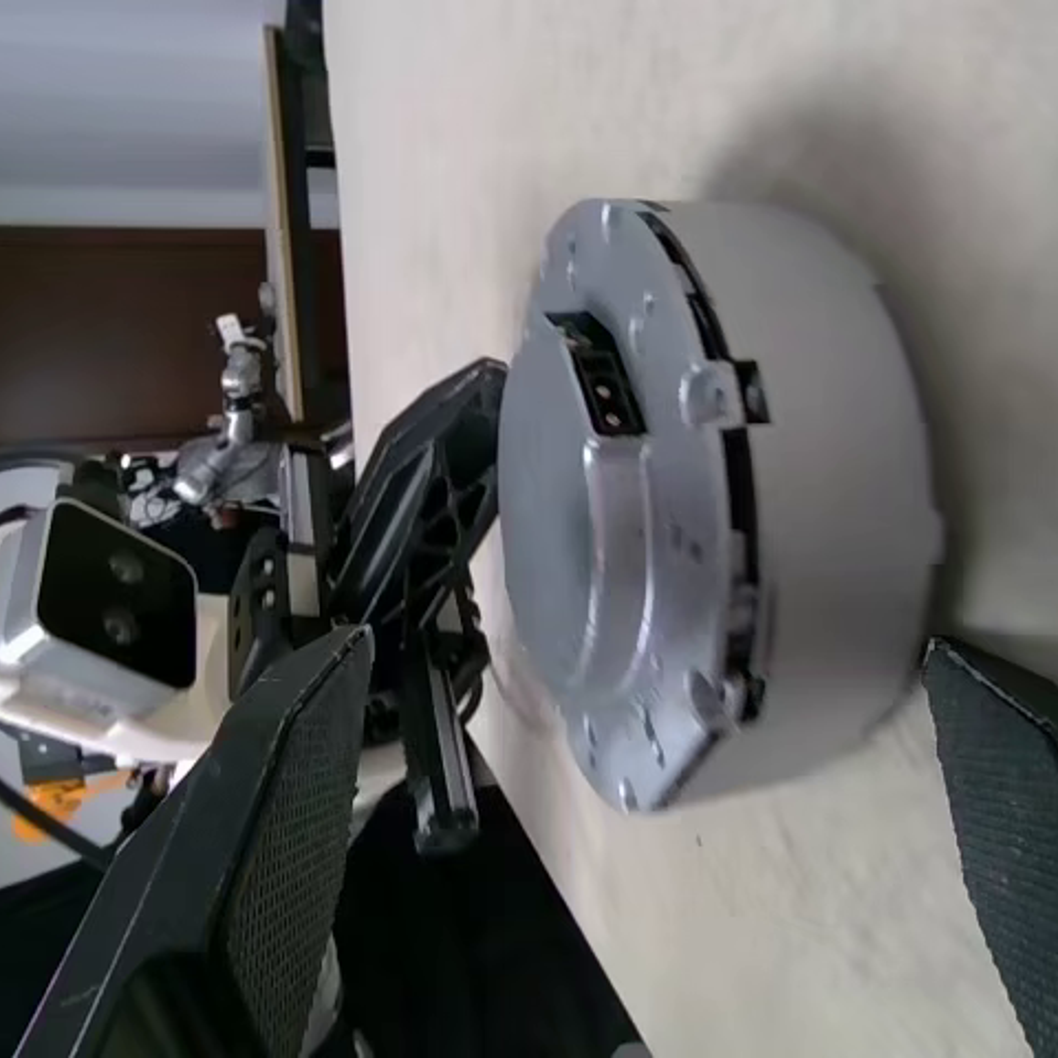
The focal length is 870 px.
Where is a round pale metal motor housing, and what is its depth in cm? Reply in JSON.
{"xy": [724, 527], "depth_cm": 8.5}
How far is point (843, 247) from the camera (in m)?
0.109
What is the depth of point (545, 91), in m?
0.211
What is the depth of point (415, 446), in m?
0.168
